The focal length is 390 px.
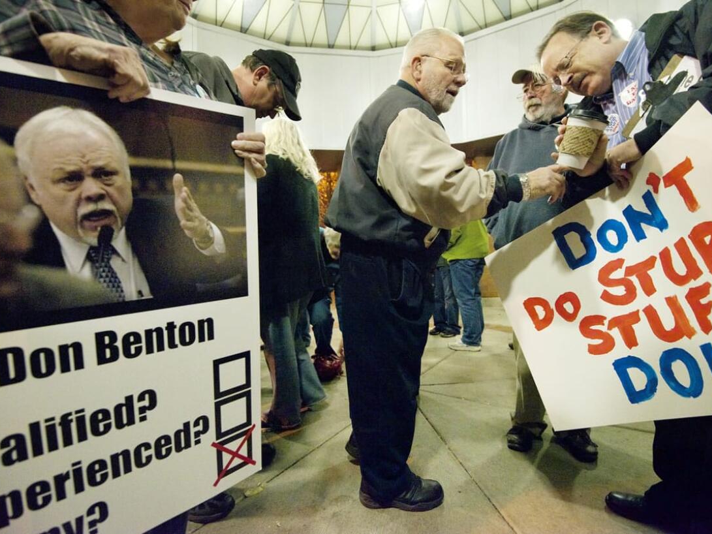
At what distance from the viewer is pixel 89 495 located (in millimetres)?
700

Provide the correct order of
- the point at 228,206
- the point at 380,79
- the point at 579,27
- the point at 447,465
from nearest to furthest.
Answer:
1. the point at 228,206
2. the point at 579,27
3. the point at 447,465
4. the point at 380,79

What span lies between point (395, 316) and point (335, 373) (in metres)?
1.70

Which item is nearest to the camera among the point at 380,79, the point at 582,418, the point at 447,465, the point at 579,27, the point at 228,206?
the point at 228,206

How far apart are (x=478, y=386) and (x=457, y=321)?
1.81 m

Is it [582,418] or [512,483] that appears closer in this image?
[582,418]

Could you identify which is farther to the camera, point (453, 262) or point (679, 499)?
point (453, 262)

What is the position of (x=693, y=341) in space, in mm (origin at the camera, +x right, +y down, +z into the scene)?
(906, 201, 1063)

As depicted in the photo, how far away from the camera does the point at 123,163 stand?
2.34 ft

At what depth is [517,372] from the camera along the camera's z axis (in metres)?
1.96

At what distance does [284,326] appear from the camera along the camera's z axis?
1985 millimetres

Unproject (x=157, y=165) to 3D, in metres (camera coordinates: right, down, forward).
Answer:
(-0.40, -0.20, 0.77)

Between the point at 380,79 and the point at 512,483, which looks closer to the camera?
the point at 512,483

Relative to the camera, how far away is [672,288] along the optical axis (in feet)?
3.60

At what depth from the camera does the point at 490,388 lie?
2.78m

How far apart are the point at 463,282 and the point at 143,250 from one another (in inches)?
131

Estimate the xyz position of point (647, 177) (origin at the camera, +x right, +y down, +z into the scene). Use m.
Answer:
(0.85, -0.26, 1.15)

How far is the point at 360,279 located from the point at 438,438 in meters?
1.14

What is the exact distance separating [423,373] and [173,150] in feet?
9.02

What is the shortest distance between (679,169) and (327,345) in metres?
2.40

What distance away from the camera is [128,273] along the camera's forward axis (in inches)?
28.8

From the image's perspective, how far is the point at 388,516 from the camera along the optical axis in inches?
56.7

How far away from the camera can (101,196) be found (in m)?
0.69
